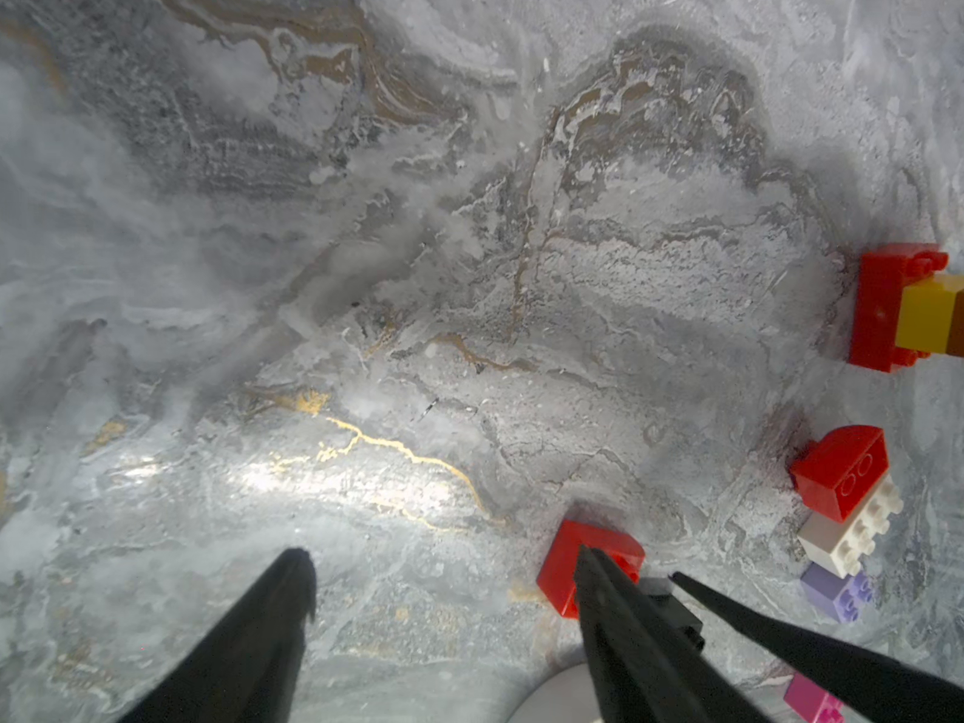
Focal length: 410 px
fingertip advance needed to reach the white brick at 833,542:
0.110m
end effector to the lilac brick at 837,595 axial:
0.105m
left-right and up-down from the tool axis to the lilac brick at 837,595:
0.256m right / 0.170m down
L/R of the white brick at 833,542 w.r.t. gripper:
Right
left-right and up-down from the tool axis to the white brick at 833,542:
0.241m right / 0.129m down
